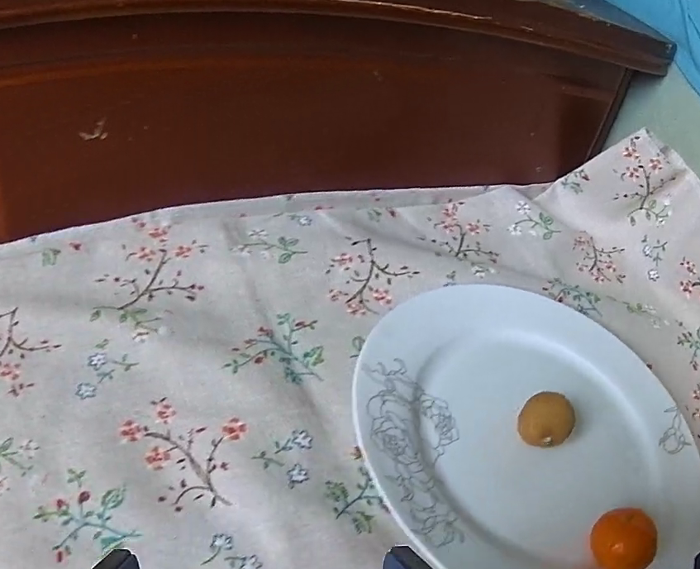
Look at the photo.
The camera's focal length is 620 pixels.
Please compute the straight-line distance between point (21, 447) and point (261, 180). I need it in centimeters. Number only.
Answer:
21.1
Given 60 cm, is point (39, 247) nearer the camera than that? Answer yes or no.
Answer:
yes
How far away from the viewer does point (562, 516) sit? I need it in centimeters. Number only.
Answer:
26.7
